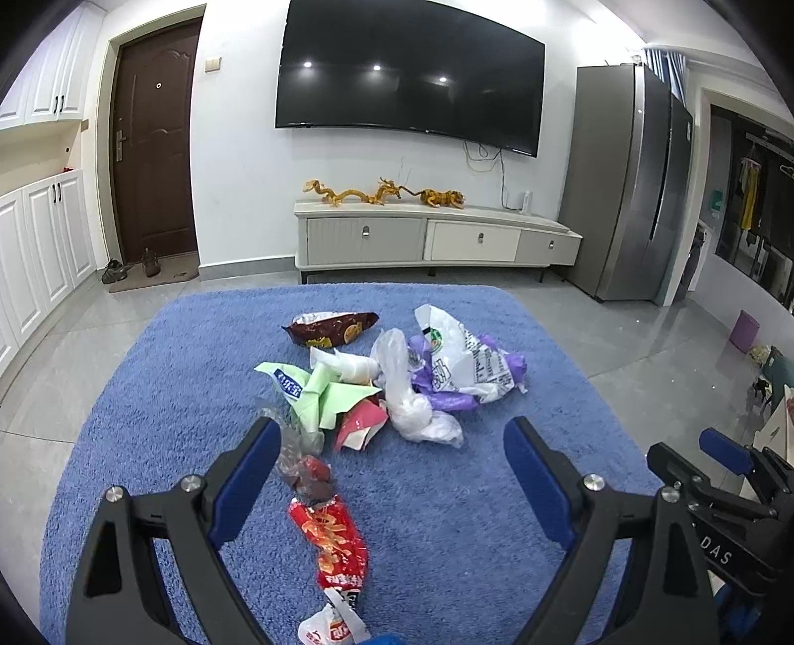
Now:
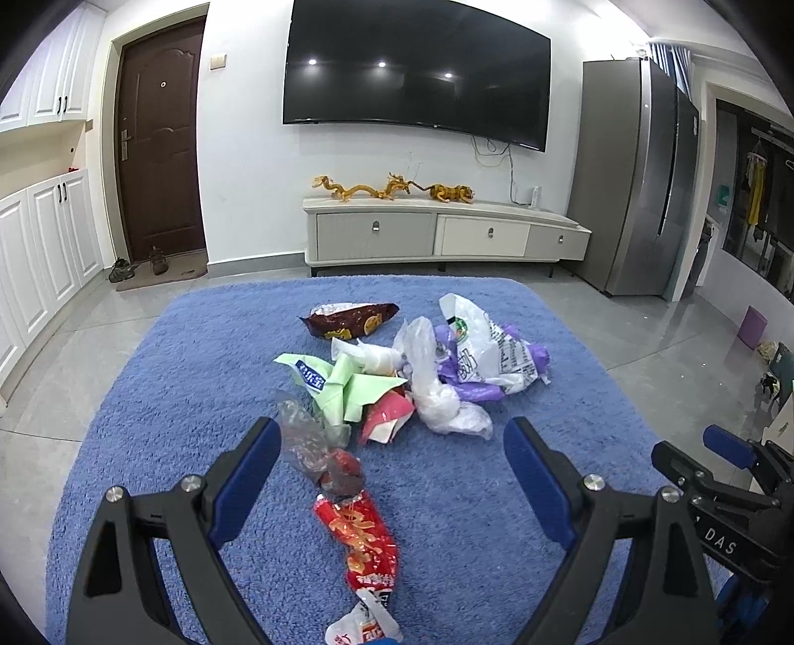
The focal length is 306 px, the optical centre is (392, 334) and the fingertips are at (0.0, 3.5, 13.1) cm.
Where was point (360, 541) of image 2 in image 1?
[329, 543]
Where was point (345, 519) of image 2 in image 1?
[317, 522]
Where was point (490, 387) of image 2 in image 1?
[463, 396]
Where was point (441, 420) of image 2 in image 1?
[413, 429]
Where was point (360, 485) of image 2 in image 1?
[330, 491]
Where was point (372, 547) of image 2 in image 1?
[341, 549]
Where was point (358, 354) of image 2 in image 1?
[334, 364]
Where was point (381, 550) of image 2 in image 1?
[350, 552]
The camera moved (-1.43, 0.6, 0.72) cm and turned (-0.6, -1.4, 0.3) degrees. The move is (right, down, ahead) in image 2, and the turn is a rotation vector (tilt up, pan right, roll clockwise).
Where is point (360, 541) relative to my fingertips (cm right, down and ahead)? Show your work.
Match in image 1: (329, 543)
Lens distortion: too large to triangulate
Depth by eye: about 13.7 cm
Right of the camera: about -1.8 cm
Down from the camera: about 11.2 cm
From the fingertips = (right, down, depth) - fingertips = (-1.8, 11.2, 13.7) - (0.0, 3.5, 13.1) = (-1.8, 7.7, 0.6) cm
If I closed now, would that point be between the fingertips? no
